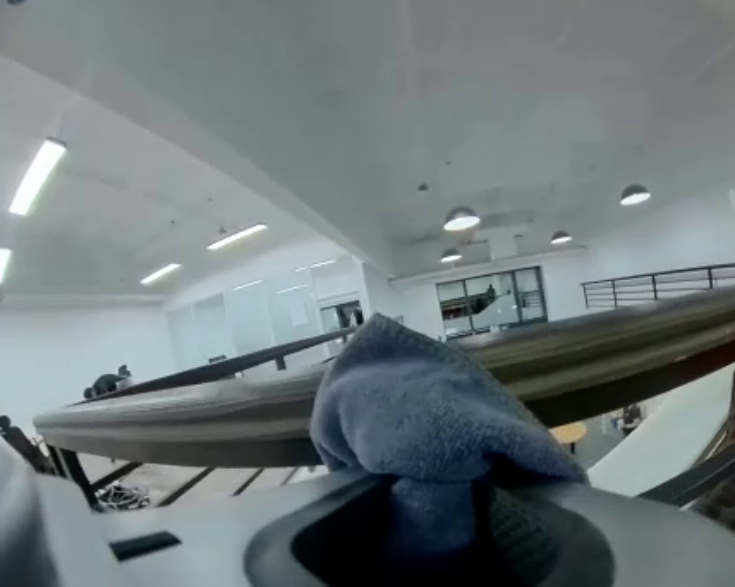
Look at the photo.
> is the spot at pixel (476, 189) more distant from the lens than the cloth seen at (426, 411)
Yes.
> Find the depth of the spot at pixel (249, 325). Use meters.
5.909 m.
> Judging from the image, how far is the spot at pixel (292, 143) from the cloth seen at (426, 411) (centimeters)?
267.8 cm.
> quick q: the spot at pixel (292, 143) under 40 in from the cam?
No.
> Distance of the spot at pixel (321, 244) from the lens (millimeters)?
5962 mm.
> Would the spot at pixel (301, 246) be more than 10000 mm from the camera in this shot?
No.
